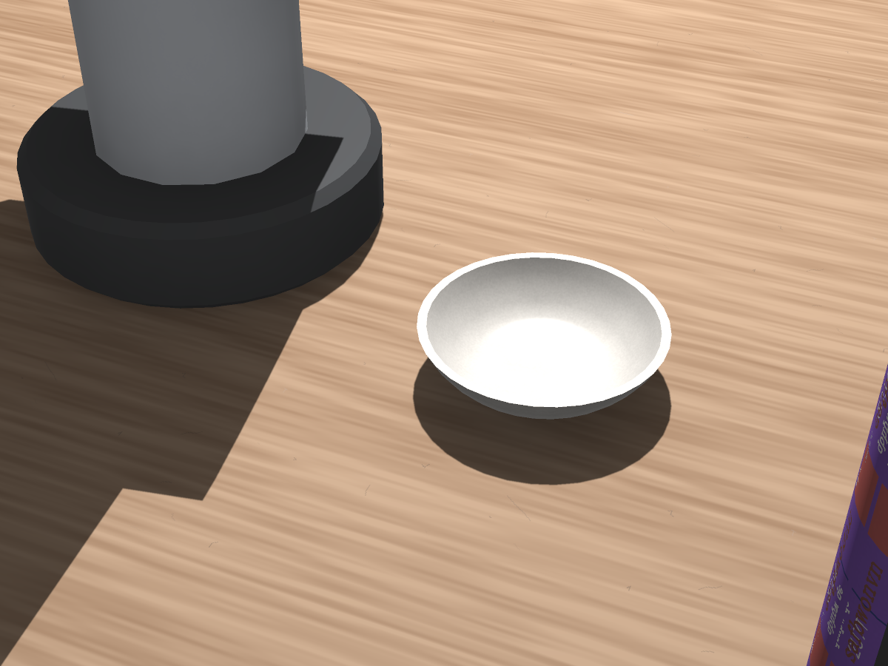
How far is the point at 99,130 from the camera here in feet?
1.49

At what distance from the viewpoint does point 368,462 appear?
1.287ft

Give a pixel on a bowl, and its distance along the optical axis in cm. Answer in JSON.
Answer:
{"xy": [543, 334], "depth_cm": 43.5}

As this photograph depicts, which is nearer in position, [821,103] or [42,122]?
[42,122]

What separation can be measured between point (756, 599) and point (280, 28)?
0.24 m

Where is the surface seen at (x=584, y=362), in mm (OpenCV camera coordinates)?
(45, 9, 423)

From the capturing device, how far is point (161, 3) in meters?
0.41

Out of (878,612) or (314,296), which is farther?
(314,296)

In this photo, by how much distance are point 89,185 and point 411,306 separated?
0.12 metres

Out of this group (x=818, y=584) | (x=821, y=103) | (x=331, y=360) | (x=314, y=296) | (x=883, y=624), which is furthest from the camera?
(x=821, y=103)

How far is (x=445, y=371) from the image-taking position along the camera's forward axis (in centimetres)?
39.4

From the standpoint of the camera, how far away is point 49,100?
573 millimetres

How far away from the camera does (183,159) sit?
44.5cm

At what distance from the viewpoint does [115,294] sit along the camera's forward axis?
450 mm

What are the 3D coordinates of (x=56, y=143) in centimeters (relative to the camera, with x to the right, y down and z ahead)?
(-14.0, -6.8, 47.3)

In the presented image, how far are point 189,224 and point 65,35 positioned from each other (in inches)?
9.50

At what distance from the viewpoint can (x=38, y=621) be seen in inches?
13.54

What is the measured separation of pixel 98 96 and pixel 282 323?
0.10 meters
